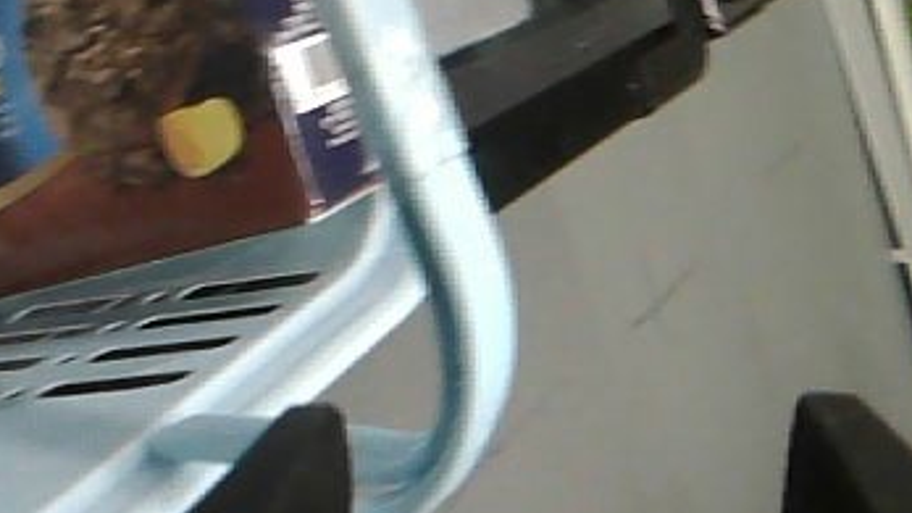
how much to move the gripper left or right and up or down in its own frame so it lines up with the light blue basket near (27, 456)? Left by 10.5 cm, then down by 7.5 cm.
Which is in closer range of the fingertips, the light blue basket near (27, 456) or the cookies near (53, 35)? The light blue basket.
